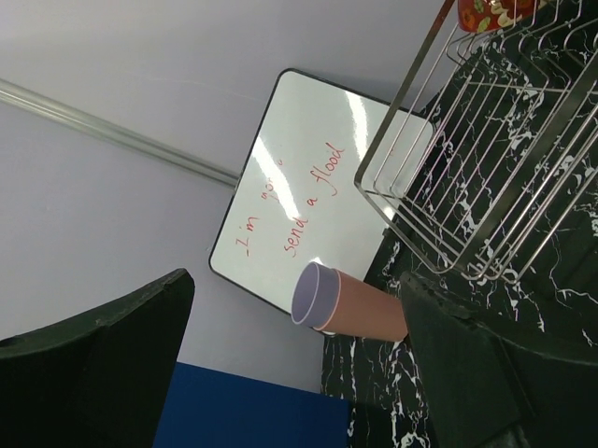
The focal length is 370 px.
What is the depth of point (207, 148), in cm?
82.4
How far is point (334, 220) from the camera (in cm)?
64.8
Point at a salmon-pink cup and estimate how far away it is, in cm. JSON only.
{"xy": [333, 302], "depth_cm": 46.5}
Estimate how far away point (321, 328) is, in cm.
47.9
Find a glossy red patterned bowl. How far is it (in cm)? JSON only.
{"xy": [480, 16], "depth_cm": 44.1}
